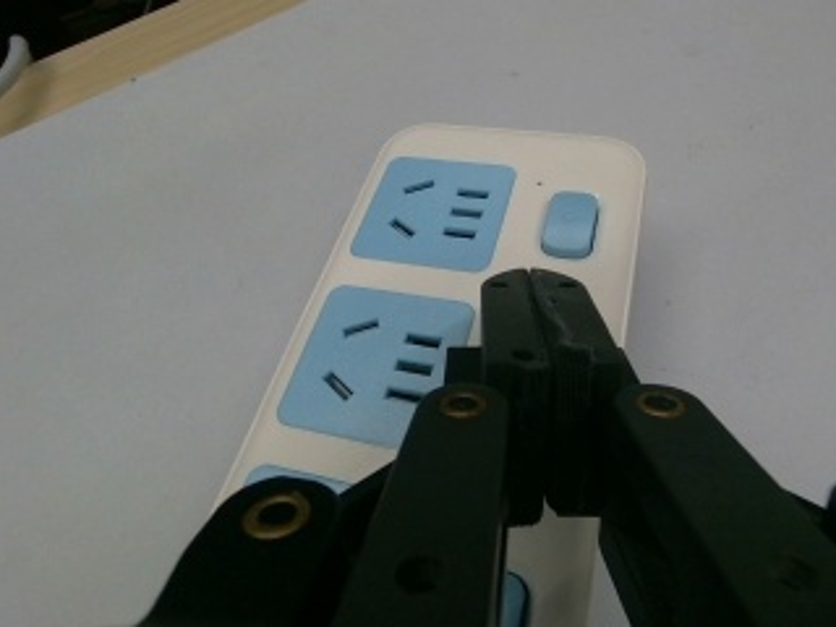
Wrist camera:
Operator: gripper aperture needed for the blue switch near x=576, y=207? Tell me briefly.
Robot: roughly 0.4 inches
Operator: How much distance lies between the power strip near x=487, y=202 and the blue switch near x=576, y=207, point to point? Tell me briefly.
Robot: ~0.8 inches
